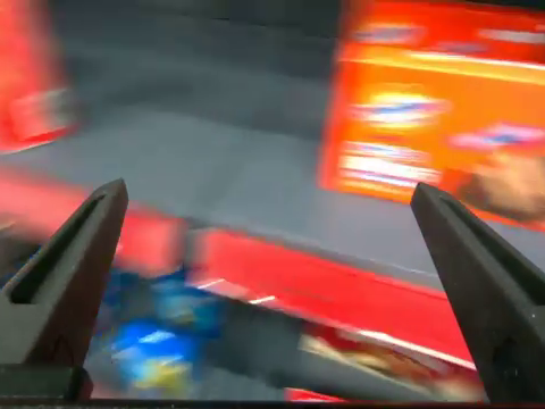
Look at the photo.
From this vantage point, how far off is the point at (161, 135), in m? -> 0.35 meters
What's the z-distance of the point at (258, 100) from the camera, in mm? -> 430 millimeters
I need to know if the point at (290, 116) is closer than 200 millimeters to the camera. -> No
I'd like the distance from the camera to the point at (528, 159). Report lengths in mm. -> 253 millimeters
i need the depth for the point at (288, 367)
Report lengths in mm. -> 617 millimeters
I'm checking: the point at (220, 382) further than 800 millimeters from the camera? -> No
